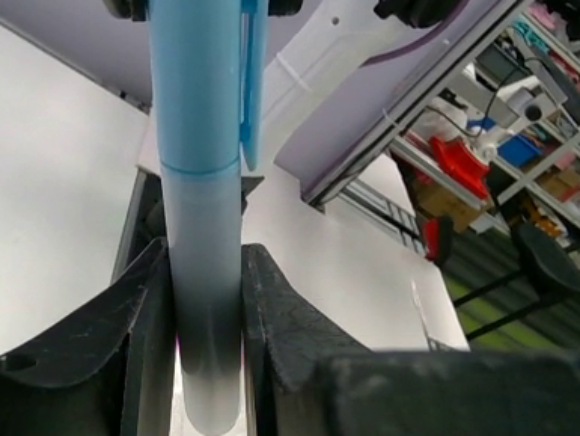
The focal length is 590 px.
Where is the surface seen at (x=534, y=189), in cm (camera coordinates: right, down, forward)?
(173.9, -21.1, 438.9)

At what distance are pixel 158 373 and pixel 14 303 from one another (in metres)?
0.440

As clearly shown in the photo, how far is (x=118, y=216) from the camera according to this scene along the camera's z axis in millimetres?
615

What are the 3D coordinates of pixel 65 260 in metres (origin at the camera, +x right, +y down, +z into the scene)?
(-0.206, 0.039, 0.527)

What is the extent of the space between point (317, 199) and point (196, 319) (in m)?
0.825

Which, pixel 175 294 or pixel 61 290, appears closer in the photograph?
pixel 175 294

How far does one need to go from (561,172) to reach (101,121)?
4.247 m

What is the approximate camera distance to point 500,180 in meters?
4.418

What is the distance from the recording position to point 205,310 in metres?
0.115

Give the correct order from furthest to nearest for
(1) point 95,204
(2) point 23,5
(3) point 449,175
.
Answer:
(3) point 449,175
(2) point 23,5
(1) point 95,204

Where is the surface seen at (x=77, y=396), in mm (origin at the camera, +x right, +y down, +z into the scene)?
(-16, 13, 43)

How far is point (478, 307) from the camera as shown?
3238mm

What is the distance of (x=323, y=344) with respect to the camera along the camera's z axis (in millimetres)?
84

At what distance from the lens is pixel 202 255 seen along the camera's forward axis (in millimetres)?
118

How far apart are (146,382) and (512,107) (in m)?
0.978

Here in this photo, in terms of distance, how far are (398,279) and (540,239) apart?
1.791 metres

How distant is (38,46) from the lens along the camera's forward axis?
0.739 m

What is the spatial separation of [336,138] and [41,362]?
0.861 meters

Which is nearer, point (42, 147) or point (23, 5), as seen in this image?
point (42, 147)

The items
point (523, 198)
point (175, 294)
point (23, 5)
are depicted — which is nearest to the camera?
point (175, 294)

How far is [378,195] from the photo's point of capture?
117.2 centimetres

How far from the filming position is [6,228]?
503mm

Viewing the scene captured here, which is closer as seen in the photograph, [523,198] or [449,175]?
[449,175]
